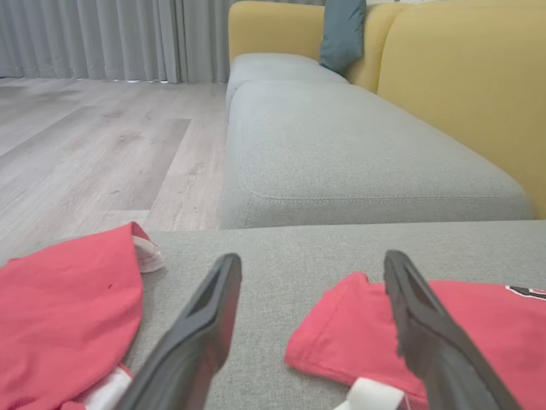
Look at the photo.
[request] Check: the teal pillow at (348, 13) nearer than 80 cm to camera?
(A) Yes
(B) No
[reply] (B) No
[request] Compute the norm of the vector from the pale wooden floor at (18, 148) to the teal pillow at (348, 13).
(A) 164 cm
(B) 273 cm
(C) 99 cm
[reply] (A) 164 cm
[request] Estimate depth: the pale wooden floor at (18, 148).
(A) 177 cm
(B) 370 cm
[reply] (A) 177 cm
